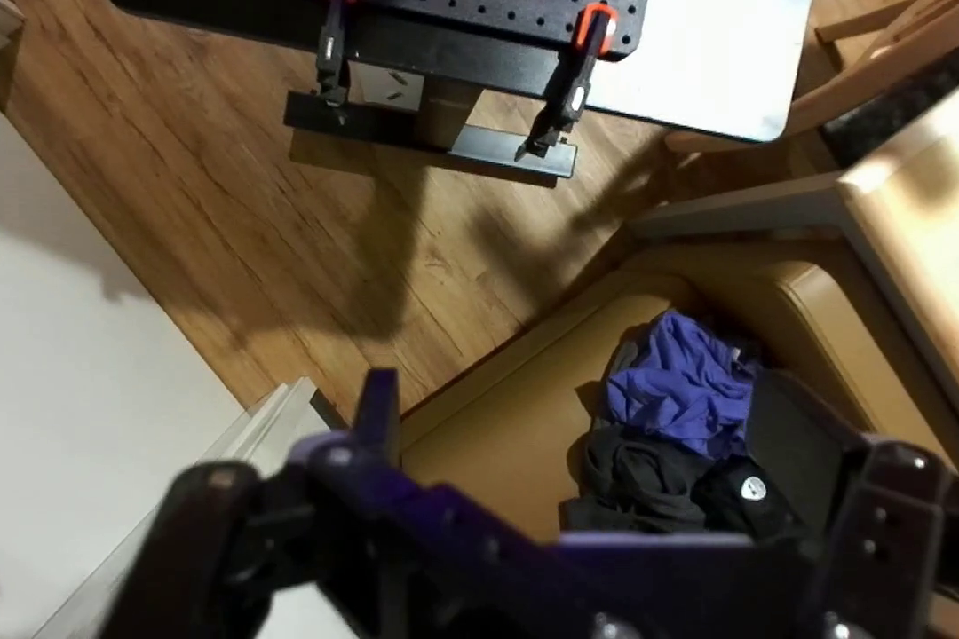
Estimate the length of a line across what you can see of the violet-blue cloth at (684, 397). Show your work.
True size ≈ 15.9 cm
Opposite edges: (669, 438), (709, 332)
Size in pixels = √((709 - 669)² + (438 - 332)²) = 113 px
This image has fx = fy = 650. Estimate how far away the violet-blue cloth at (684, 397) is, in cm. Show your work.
Distance from the camera = focal length · true size / size in pixels = 650 · 15.9 / 113 = 91.5 cm
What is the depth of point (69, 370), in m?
0.894
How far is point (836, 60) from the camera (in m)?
1.286
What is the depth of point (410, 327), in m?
1.395
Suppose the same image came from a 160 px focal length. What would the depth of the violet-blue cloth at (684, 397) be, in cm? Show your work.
Distance from the camera = focal length · true size / size in pixels = 160 · 15.9 / 113 = 22.5 cm
